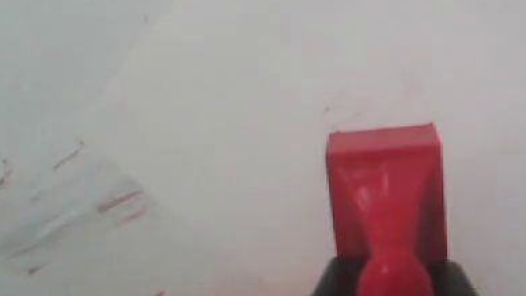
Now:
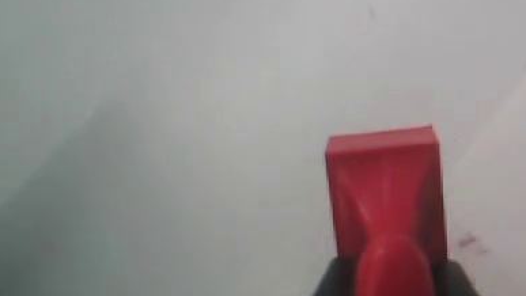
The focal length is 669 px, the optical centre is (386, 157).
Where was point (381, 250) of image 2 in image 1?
moved
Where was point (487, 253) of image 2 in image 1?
[132, 197]
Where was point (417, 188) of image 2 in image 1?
moved
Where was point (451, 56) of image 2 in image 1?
out of view
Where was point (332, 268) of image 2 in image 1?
on the gripper
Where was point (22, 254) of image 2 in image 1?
out of view
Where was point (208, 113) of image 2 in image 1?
out of view
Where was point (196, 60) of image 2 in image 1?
out of view
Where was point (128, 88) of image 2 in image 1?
out of view
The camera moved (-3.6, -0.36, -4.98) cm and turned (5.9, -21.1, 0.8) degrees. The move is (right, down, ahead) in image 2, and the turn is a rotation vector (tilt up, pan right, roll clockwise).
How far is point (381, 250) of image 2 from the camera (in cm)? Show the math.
Match in image 1: it moved, so can't triangulate
Depth ≈ 9.8 cm
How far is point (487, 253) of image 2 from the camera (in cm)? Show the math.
Match in image 1: (132, 197)
Lens distortion: small
With the camera's turn undone = (132, 197) rotated by (-5.9, 21.1, -0.8) degrees = (390, 264)
Shift in x = 390 − 487 = -97 px
Pixels from centre = 390 − 386 = 4 px
Depth = (focal length × move right − pixels from centre × move ahead) / shift = (669 × (-3.6) − 4 × (-4.98)) / (-97) = (-2408.4 − (-19.92)) / (-97) = -2388.48 / (-97) = 24.6 cm
